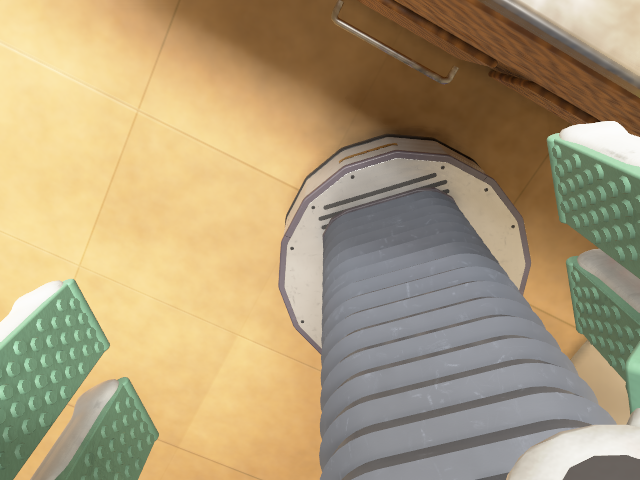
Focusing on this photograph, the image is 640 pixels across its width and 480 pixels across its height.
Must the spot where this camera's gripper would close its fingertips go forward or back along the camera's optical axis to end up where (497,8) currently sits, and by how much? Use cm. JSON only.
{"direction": "forward", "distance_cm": 32.0}

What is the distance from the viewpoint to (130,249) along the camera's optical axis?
149.5 cm

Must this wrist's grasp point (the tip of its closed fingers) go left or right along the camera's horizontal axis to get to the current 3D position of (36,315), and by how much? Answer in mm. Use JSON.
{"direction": "left", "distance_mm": 62}

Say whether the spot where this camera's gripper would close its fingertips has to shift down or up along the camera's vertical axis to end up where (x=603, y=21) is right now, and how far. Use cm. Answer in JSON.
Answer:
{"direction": "up", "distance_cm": 19.4}

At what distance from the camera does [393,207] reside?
3.663 feet

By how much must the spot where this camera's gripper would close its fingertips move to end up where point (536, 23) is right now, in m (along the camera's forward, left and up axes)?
(0.306, -0.177, 0.195)

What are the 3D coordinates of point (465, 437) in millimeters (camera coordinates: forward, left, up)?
(496, -138, -187)

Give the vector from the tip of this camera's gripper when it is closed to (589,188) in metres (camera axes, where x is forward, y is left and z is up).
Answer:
(-0.029, -0.049, 0.025)

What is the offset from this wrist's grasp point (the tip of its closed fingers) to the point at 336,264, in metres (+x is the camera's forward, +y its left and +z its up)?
(0.835, -0.028, -0.030)

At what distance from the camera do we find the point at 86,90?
4.361ft

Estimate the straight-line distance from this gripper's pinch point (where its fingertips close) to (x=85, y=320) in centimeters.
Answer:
5.8

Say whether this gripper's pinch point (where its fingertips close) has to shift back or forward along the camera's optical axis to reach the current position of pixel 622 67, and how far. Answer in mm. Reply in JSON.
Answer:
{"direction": "forward", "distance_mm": 315}

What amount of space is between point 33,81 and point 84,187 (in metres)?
0.29

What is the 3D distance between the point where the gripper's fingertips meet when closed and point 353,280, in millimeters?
740

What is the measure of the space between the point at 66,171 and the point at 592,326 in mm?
1505

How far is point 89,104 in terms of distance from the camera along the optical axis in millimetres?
1342

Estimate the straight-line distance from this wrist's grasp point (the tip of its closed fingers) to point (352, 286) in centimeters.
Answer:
70.7

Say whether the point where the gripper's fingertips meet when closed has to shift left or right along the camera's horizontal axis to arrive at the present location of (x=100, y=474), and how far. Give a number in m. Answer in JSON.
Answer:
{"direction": "left", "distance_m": 0.050}

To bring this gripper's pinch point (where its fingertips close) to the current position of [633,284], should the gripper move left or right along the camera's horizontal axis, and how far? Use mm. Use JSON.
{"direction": "right", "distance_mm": 60}

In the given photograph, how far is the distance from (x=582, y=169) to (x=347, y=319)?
0.66 meters
